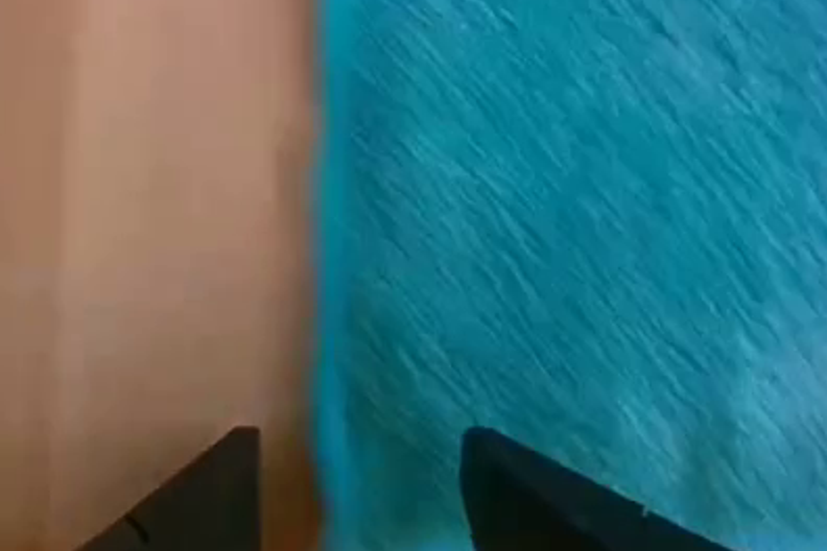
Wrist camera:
1. If the hand keeps moving straight where it points, how far until the fingertips are level with the teal towel located at (654, 236)?
0.026m
2. hmm, the teal towel located at (654, 236)... left of my hand or right?
Right
3. Relative to the claw's center line in the wrist camera, how far up or down is the teal towel located at (654, 236)?
Up 0.031m
